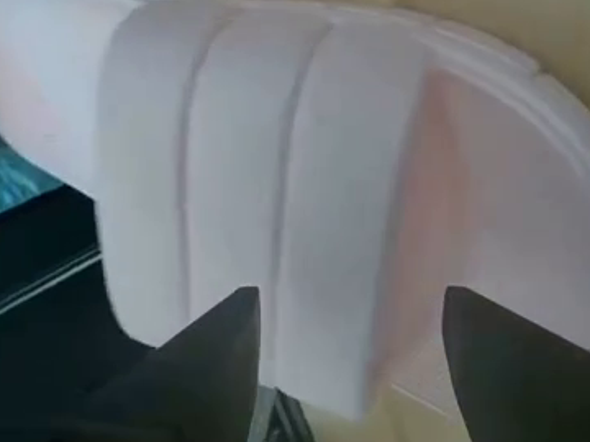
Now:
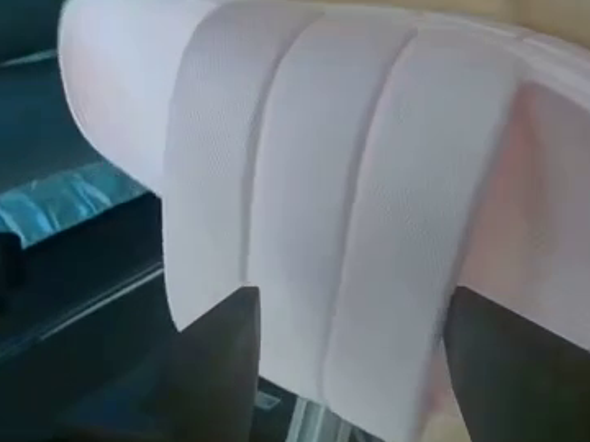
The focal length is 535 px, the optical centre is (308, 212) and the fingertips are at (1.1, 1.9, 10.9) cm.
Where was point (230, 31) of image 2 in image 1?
[149, 35]
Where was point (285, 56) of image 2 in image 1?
[207, 57]
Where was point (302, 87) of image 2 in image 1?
[225, 89]
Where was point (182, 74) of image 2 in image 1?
[105, 79]
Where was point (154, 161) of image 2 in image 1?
[83, 167]
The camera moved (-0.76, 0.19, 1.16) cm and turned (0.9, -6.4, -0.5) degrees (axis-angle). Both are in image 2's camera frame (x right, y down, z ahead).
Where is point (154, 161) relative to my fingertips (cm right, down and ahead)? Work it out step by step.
Same point in image 1: (83, 167)
Lens distortion: small, but the shift is too small to rely on once the turn is undone
Estimated depth ~ 15.8 cm
Right of the camera = (x - centre x) * depth / focal length = (154 - 308) * 15.8 / 535 = -4.5 cm
Down from the camera = (y - centre y) * depth / focal length = (161 - 212) * 15.8 / 535 = -1.5 cm
Offset = (right, down, depth) - fingertips = (-4.5, -1.5, 15.8) - (1.1, 1.9, 10.9) = (-5.6, -3.4, 4.9) cm
Is that point where the fingertips would close? no
